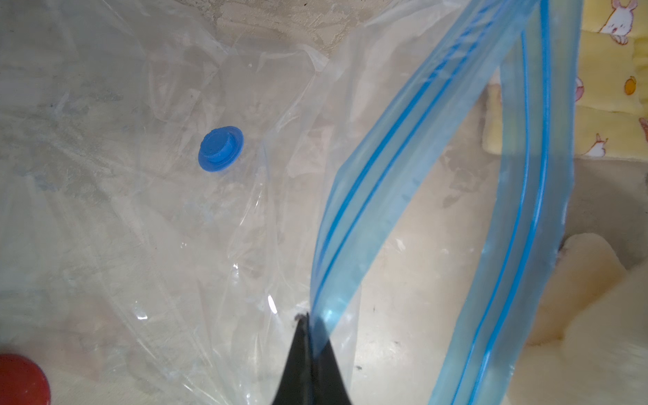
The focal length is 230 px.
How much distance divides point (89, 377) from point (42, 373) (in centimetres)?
4.2

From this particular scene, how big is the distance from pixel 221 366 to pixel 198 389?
1.16 inches

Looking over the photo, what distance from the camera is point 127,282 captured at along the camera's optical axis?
236 mm

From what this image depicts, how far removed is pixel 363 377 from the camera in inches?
11.05

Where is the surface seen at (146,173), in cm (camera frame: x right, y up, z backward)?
(-19.6, 3.1, -24.7)

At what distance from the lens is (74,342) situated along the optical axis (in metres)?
0.223

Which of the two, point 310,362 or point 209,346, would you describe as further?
point 209,346

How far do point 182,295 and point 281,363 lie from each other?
0.422 ft

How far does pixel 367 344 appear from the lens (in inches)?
11.19

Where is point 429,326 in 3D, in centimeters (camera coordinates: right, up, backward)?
(13.1, -14.6, -30.1)

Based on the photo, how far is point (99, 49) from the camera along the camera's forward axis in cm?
24.5

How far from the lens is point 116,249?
0.773 feet

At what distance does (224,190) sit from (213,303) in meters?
0.116

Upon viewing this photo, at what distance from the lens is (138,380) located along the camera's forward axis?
0.232 metres

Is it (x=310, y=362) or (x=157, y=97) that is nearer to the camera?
(x=310, y=362)

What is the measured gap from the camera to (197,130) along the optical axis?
0.853 ft

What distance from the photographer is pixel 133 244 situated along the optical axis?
239 millimetres

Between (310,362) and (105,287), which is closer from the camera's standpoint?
(310,362)

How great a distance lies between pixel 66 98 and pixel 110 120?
48mm

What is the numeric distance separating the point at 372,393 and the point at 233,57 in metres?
0.412

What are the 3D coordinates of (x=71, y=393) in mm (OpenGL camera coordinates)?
(-247, -174, -220)
